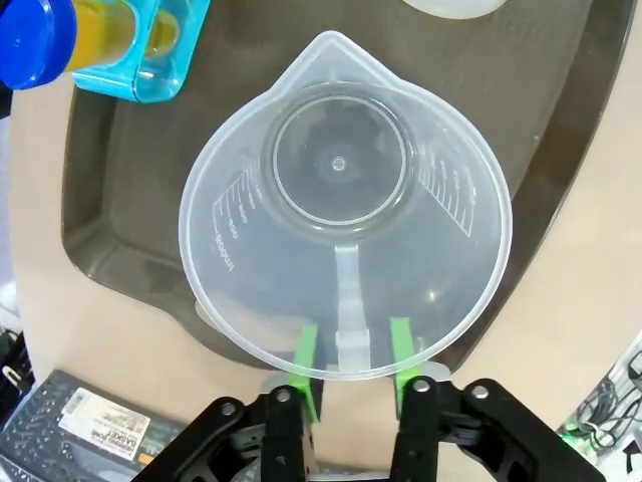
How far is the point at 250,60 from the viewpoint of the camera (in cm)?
17.7

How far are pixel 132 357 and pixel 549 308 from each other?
13.95 inches

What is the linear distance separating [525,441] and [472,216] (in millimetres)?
73

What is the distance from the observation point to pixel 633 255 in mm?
231

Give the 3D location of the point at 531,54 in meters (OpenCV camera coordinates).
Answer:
(0.122, -0.113, 0.169)

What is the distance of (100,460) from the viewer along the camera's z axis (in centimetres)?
23.6

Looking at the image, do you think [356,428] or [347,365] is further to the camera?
[356,428]

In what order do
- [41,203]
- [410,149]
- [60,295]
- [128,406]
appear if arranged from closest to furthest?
1. [410,149]
2. [41,203]
3. [60,295]
4. [128,406]

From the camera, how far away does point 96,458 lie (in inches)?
9.29

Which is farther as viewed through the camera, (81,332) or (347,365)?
(81,332)

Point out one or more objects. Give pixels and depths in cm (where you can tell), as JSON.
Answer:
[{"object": "beaker", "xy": [344, 206]}, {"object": "blue rack", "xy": [135, 54], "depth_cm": 12.6}]

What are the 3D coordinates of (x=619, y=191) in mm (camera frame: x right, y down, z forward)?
(222, -42, 207)

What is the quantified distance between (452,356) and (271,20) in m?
0.24

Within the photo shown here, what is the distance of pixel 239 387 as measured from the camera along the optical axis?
29.0 centimetres

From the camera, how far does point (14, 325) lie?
4.805 feet

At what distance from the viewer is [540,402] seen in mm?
304

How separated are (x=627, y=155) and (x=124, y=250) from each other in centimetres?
37.0

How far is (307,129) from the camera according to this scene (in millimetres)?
191
